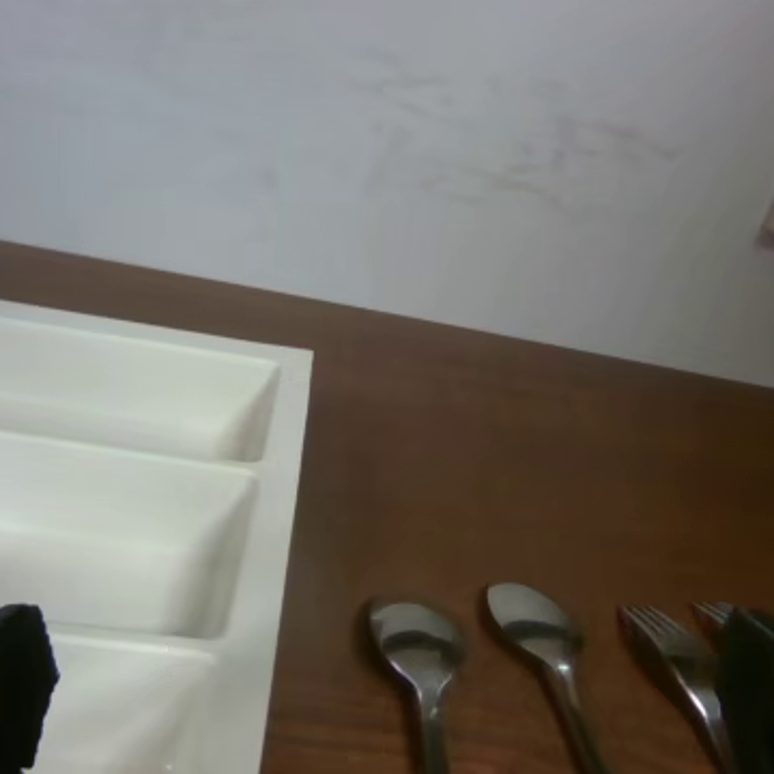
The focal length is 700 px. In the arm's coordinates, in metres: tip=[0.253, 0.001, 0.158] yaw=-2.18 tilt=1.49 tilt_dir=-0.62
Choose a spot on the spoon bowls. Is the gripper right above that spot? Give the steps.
Spoon bowls: pixel (416, 637)
Spot straight below the gripper: below the picture
Error right in the picture: about 0.050 m
Error up in the picture: about 0.150 m
Picture right, in the arm's axes = (cos(yaw), sin(yaw)) = (cos(-2.18), sin(-2.18)) = (-0.572, -0.820)
Picture up, in the arm's axes = (-sin(yaw), cos(yaw)) = (0.820, -0.572)
Move = error right * picture right + error up * picture up = 0.050 * (-0.572, -0.820) + 0.150 * (0.820, -0.572) = (0.094, -0.127) m
Goal = tip + move = (0.253, 0.001) + (0.094, -0.127) = (0.347, -0.126) m
Distance to move = sqrt(0.094^2 + (-0.127)^2) = 0.158 m
Lined up (within 0.02 m)? 0.158 >= 0.02, so no
